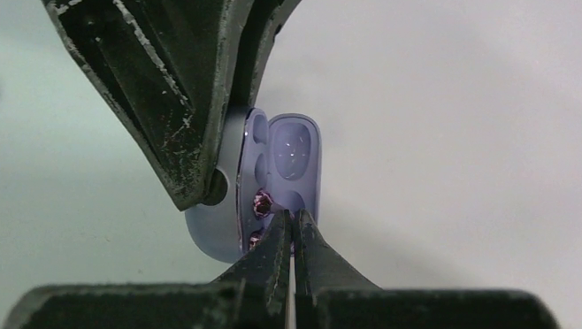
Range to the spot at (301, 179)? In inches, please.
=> 6.3
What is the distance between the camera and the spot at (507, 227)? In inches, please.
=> 19.8
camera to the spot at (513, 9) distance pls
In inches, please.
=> 20.0
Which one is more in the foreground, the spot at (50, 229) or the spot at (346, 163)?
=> spot at (50, 229)
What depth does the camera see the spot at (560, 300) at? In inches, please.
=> 18.5
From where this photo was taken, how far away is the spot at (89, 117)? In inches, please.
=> 18.8
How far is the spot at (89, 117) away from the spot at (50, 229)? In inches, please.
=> 5.9
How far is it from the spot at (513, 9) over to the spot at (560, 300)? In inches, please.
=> 15.1
